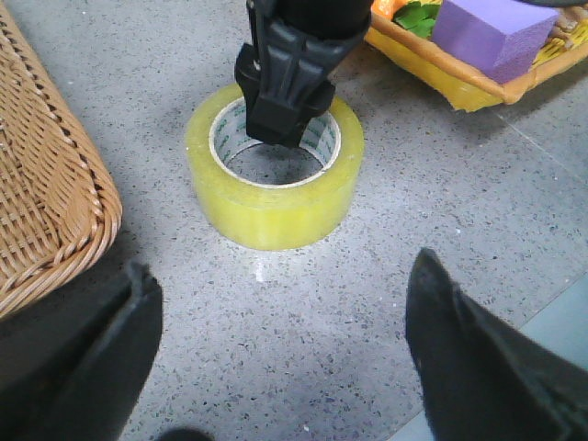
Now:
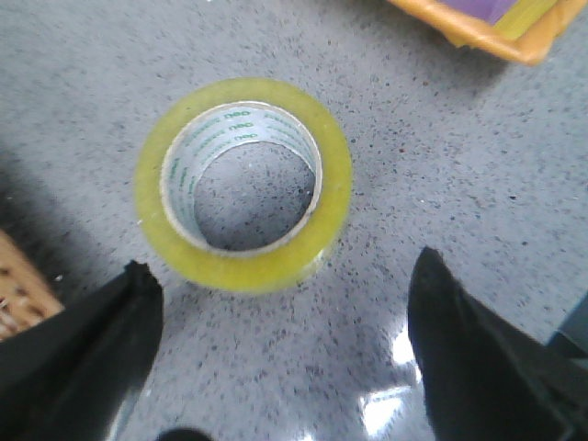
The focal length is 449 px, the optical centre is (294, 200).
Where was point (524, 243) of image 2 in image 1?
[494, 258]
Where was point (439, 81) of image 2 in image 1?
[438, 133]
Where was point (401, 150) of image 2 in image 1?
[401, 172]
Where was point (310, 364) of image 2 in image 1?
[294, 312]
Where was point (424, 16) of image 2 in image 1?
[435, 62]
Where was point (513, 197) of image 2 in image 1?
[488, 223]
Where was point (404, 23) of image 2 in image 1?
[417, 93]
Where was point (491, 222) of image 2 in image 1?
[468, 236]
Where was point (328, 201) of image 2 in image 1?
[341, 165]
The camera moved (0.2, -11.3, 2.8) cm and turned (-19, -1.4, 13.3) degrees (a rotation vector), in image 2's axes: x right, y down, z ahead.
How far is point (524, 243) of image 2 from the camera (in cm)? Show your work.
In image 1: (494, 258)
Lens distortion: small
With the camera's turn undone = (494, 258) rotated by (19, 1.4, -13.3) degrees = (504, 57)
Shift in y = 57 - 243 = -186 px
Pixels from centre = 57 - 200 = -143 px
Depth = (focal length · move down - pixels from centre · move ahead) / shift = (449 · (-11.3) - (-143) · 2.8) / (-186) = (-5073.7 - (-400.4)) / (-186) = -4673.3 / (-186) = 25.1 cm
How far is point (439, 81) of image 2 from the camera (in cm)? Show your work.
In image 1: (438, 133)
Lens distortion: small
With the camera's turn undone = (438, 133) rotated by (19, 1.4, -13.3) degrees = (429, -73)
Shift in y = -73 - 81 = -154 px
Pixels from centre = -73 - 200 = -273 px
Depth = (focal length · move down - pixels from centre · move ahead) / shift = (449 · (-11.3) - (-273) · 2.8) / (-154) = (-5073.7 - (-764.4)) / (-154) = -4309.3 / (-154) = 28.0 cm
